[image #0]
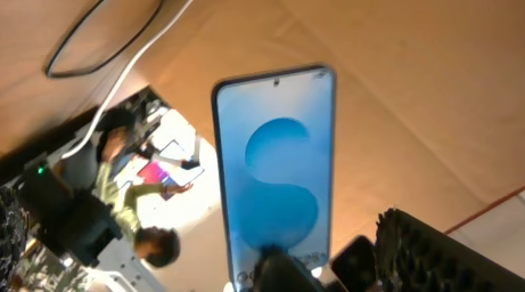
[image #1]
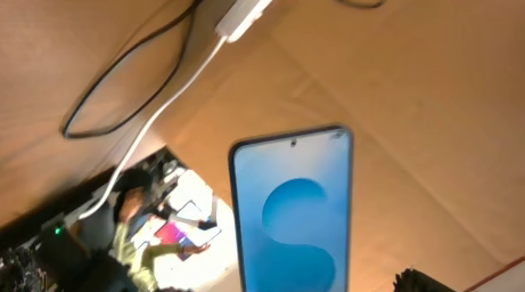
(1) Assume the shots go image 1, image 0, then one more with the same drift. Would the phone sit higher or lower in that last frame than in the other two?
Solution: higher
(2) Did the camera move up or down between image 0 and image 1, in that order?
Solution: up
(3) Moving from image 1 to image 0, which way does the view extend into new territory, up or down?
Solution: down
